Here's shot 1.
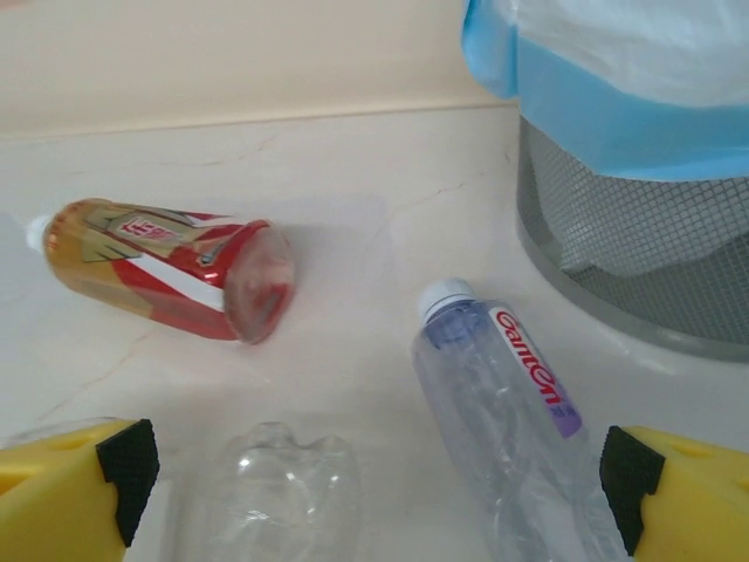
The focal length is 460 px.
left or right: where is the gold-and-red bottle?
Left.
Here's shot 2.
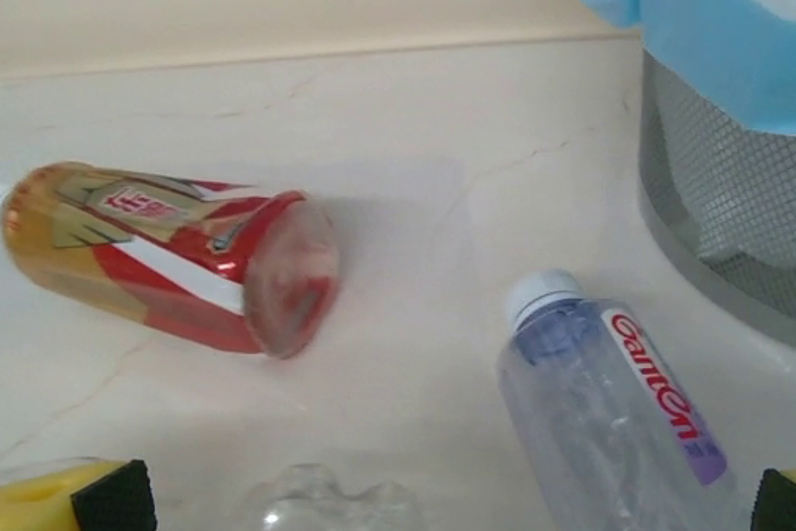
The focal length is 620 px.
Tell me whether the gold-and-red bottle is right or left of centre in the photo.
Left.
